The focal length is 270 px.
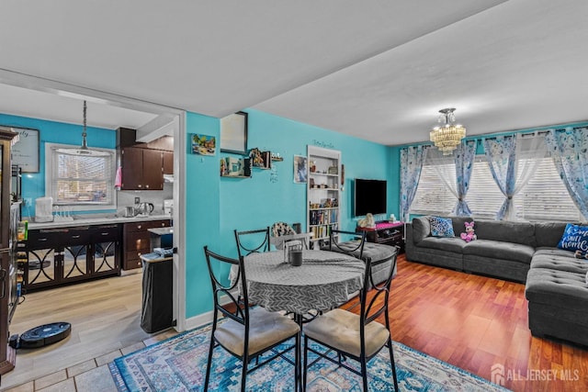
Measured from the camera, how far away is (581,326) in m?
2.36

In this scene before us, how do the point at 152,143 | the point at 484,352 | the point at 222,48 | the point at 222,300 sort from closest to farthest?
the point at 222,48, the point at 484,352, the point at 222,300, the point at 152,143

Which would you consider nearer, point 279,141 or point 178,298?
point 178,298

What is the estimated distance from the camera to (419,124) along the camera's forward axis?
443cm

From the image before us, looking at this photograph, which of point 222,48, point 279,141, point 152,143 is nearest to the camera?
point 222,48

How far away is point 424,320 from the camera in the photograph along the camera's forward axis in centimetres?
287

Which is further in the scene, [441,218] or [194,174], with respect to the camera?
[441,218]

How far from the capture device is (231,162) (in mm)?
3348

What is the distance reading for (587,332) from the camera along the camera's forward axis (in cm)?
233

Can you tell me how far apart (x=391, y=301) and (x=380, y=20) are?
3075 millimetres

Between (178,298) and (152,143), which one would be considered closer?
(178,298)

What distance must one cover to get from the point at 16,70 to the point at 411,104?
3713mm

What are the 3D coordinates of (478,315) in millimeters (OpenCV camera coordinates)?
(2017, 1308, 2986)

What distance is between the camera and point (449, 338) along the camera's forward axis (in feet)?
8.29

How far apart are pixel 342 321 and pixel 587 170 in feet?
16.5

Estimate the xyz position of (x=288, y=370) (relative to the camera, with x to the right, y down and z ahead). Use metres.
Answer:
(-0.04, 1.31, 2.05)

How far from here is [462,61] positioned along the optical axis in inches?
90.2

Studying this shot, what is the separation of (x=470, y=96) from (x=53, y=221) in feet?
19.0

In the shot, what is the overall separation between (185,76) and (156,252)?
1.83m

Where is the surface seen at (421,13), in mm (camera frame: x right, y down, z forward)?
(604, -867, 1294)

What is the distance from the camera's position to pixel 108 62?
1.75 metres

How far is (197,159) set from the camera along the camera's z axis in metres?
2.79

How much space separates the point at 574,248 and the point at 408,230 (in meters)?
2.27
